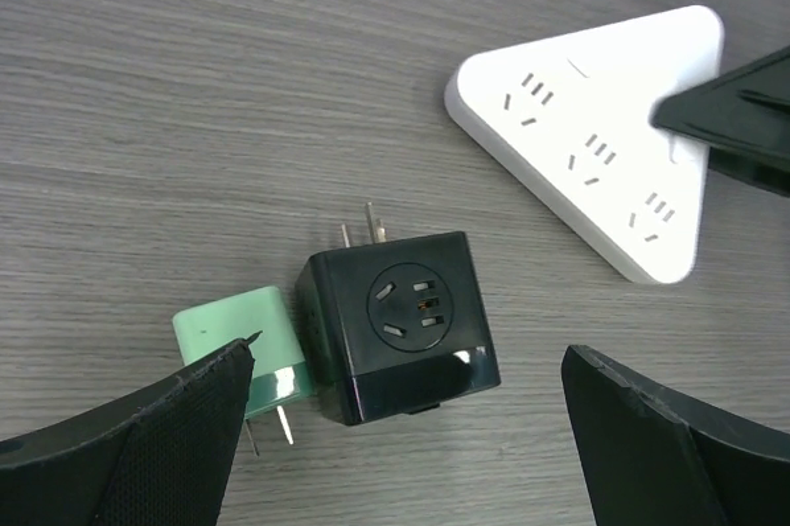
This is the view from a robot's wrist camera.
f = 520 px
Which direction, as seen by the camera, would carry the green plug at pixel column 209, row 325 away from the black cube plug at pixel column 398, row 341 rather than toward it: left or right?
left
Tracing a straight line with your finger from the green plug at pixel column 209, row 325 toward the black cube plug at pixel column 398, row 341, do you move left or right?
right
